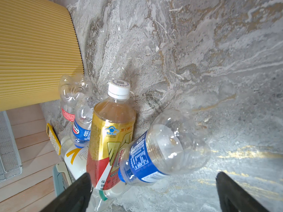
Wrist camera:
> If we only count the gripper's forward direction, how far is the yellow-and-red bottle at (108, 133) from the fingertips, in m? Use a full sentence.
The approach depth from the fingertips to the yellow-and-red bottle at (108, 133) is about 0.082 metres.
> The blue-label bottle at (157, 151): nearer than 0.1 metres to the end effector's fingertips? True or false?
true
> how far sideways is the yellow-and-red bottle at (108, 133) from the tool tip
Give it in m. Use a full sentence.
Measured sideways from the fingers, the position of the yellow-and-red bottle at (108, 133) is 0.060 metres to the left.
